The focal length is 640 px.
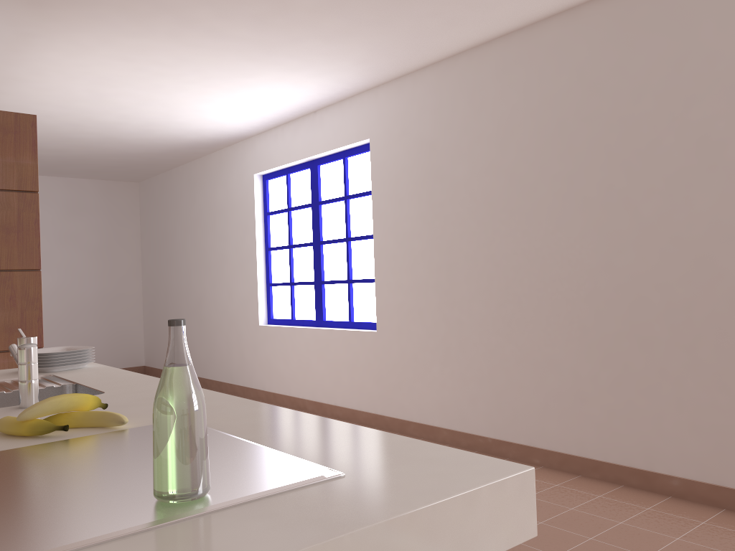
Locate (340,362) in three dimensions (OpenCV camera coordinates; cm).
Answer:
(-21, 69, 505)

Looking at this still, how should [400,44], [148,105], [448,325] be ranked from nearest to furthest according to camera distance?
[400,44]
[448,325]
[148,105]

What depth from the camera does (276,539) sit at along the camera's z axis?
69cm

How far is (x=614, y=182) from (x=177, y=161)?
202 inches

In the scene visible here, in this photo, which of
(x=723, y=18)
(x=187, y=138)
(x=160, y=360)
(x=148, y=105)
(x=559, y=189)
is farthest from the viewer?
(x=160, y=360)

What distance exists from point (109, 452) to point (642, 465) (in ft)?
9.27

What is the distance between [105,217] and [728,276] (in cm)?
722

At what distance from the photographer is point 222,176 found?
21.4ft

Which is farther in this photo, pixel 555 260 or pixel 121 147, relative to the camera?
pixel 121 147

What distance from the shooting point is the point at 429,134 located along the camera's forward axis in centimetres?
424

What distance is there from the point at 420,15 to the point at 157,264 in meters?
5.49

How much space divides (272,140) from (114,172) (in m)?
2.81

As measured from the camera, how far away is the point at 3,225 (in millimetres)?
3162

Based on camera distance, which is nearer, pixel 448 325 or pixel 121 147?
pixel 448 325

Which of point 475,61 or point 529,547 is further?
point 475,61

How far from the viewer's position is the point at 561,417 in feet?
11.5

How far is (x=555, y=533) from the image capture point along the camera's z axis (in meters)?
2.65

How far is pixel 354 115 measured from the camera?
4849 millimetres

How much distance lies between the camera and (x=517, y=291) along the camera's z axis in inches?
146

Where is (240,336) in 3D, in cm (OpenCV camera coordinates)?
(-125, 61, 630)

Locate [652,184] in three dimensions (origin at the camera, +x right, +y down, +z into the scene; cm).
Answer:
(138, -44, 309)

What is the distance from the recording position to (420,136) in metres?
4.30

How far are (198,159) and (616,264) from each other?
4999mm
